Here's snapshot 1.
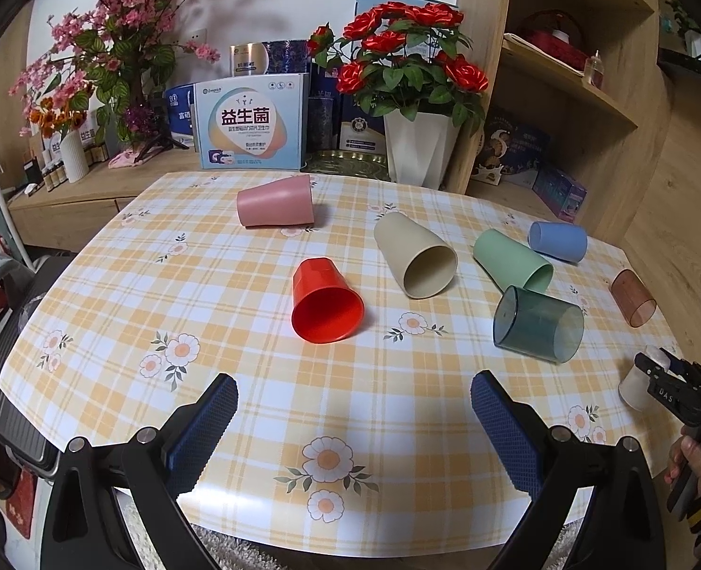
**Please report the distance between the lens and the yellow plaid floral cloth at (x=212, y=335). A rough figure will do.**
26cm

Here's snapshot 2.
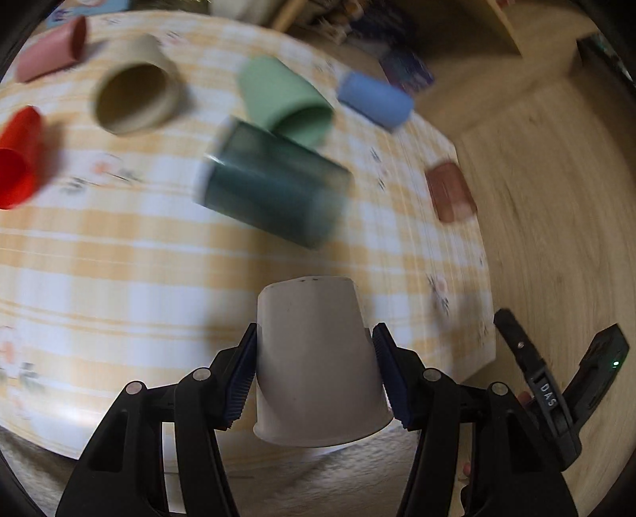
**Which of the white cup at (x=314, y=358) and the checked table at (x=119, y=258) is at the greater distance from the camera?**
The checked table

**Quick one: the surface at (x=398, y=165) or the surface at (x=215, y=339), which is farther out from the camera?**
The surface at (x=398, y=165)

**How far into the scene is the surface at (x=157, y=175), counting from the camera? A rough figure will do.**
15cm

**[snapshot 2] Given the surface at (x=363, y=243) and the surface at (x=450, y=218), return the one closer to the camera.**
The surface at (x=363, y=243)

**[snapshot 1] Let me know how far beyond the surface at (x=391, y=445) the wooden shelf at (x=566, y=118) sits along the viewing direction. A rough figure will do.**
42cm

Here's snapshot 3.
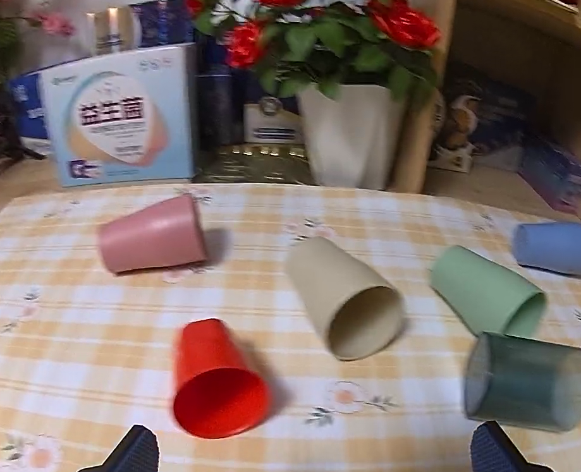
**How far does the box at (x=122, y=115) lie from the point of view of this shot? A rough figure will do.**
60cm

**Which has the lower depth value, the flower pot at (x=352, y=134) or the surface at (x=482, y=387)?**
The surface at (x=482, y=387)

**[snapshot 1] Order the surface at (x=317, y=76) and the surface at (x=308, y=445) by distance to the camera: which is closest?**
The surface at (x=308, y=445)

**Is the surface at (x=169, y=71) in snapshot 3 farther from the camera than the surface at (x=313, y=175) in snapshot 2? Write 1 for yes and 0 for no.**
1

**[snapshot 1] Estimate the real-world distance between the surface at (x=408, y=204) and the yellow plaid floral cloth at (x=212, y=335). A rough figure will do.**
39cm

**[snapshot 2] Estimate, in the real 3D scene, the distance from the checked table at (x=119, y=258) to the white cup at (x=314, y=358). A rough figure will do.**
14cm

